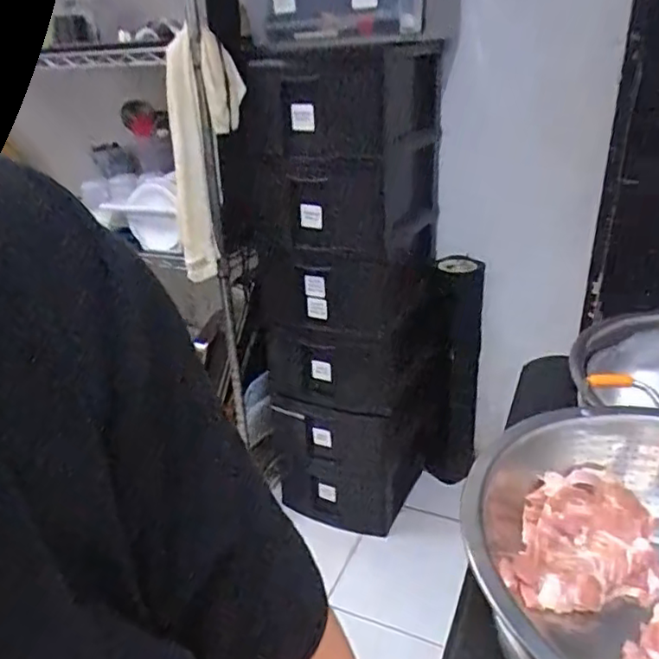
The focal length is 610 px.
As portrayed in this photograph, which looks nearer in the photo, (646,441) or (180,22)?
(646,441)

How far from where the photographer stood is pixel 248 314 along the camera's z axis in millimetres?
1486

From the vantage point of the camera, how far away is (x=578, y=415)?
64.3 centimetres

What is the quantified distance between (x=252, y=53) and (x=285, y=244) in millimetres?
411

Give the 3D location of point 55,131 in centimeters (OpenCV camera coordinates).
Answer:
(-63.8, -46.0, 142.3)

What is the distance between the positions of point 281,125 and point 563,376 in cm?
73.9

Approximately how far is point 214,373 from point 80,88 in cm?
73.1

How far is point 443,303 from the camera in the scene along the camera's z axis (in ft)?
4.583

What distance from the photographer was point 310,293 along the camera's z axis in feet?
4.589

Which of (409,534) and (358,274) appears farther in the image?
(409,534)

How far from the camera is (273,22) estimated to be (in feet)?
4.088

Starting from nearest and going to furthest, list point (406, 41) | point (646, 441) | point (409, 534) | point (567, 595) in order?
point (567, 595) < point (646, 441) < point (406, 41) < point (409, 534)

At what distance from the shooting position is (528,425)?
623 mm

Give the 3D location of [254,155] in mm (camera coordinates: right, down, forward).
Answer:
(-158, -367, 1287)

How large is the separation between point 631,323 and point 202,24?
0.941 m

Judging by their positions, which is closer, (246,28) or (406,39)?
(406,39)

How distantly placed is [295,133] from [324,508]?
97.5cm

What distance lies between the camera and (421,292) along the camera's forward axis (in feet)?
4.579

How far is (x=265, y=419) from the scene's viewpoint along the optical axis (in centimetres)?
160.3

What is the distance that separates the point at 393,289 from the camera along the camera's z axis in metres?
1.412

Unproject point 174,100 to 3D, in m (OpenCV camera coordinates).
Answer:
(-0.312, -0.460, 1.228)

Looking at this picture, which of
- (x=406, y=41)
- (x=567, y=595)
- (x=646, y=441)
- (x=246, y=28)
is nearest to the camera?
(x=567, y=595)

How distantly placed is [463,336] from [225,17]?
33.14 inches
